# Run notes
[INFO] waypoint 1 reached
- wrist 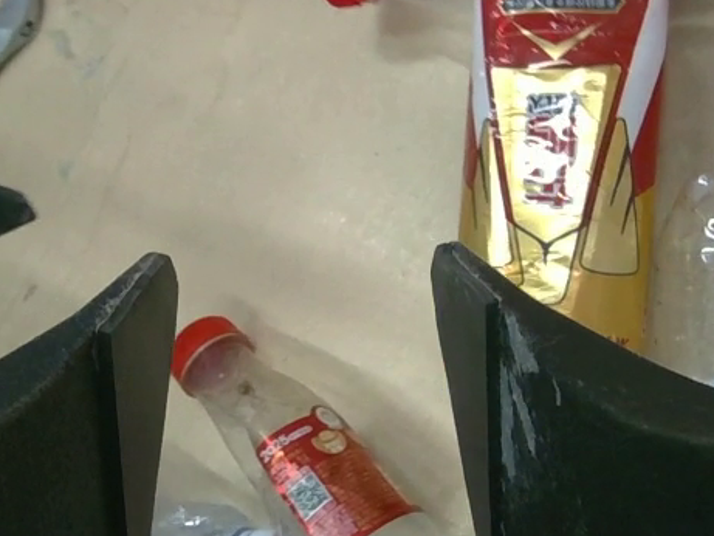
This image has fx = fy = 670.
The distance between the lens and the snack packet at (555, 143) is 26.0 cm.
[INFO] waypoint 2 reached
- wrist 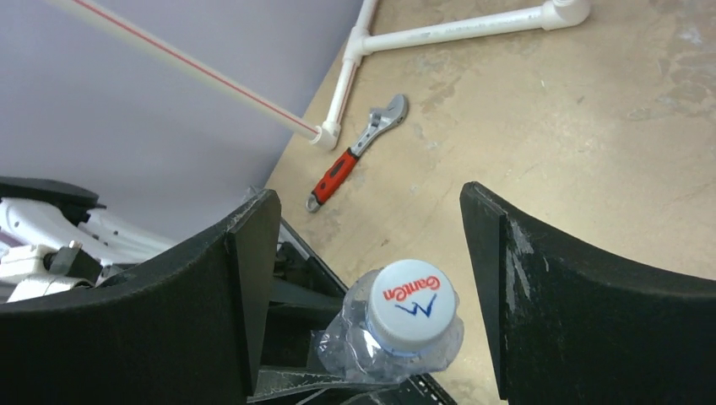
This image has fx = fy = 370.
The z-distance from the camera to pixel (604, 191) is 42.9 cm.
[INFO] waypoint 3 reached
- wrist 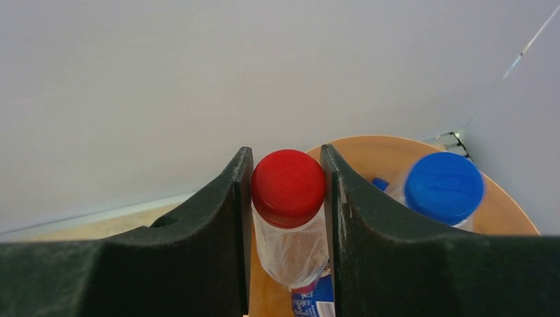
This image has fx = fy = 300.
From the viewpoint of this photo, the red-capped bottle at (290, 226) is 12.8 cm away.
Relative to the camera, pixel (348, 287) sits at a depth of 8.3 cm.
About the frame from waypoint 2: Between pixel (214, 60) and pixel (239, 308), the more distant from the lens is pixel (214, 60).
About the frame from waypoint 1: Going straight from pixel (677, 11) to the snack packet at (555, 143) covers 12.9 cm.
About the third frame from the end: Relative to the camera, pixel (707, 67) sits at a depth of 31.4 cm.
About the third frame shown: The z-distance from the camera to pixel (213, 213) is 7.9 cm.
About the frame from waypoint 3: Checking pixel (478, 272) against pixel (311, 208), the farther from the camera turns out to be pixel (311, 208).
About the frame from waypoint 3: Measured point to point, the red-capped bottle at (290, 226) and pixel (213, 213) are 5.6 cm apart.
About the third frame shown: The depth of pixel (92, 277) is 3.6 cm.
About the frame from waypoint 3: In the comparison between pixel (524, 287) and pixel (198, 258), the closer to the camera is pixel (524, 287).
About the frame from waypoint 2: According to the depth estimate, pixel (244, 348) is 11.4 cm from the camera.
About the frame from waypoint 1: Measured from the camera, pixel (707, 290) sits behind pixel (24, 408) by 20.4 cm.
